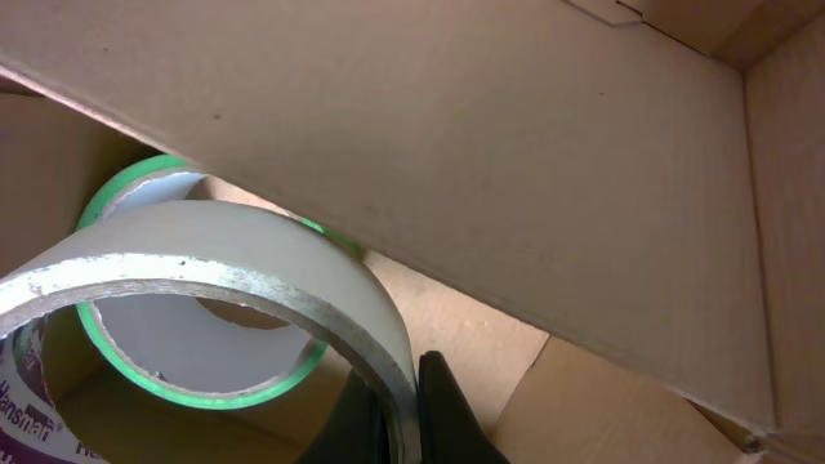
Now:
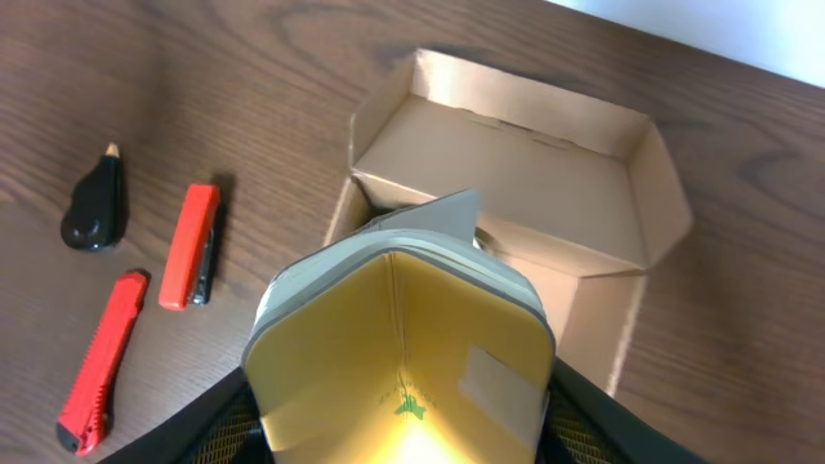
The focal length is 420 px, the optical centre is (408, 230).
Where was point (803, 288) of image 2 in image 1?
out of view
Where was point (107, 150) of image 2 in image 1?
out of view
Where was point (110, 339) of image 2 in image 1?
out of view
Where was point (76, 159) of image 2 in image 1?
out of view
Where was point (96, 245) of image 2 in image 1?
out of view
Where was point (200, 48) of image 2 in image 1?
out of view
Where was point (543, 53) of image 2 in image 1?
out of view
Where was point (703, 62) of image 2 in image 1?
out of view
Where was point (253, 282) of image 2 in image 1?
out of view
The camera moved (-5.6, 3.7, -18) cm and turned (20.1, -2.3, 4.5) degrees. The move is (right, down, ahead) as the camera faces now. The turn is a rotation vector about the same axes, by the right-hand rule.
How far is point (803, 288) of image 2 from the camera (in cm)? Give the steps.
Same point in image 1: out of view, so can't triangulate
Estimated depth ≈ 33.9 cm
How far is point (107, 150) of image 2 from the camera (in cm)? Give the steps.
Same point in image 1: out of view, so can't triangulate
Estimated depth ≈ 38.2 cm
